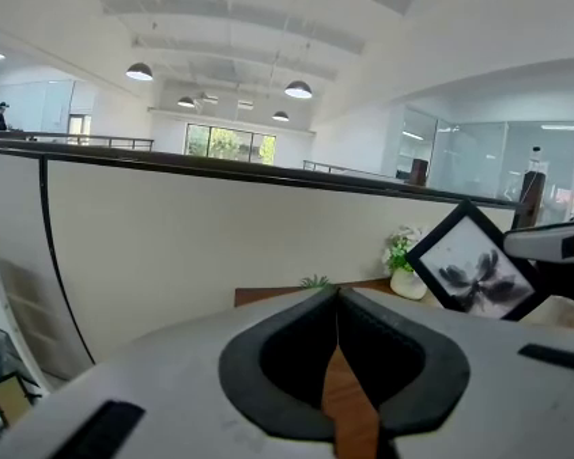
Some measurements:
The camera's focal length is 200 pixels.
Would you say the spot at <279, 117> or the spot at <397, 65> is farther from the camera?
the spot at <279, 117>
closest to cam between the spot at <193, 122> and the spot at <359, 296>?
the spot at <359, 296>
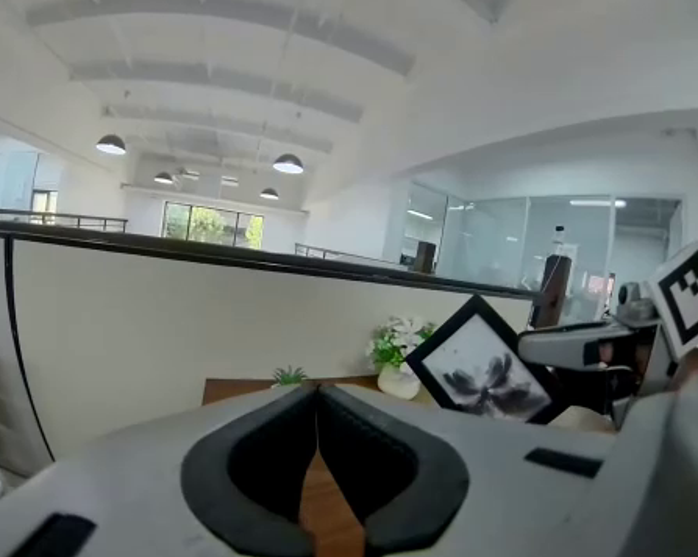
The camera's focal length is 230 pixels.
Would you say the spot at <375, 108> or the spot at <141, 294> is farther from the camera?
the spot at <375, 108>
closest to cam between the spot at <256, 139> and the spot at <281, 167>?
the spot at <281, 167>
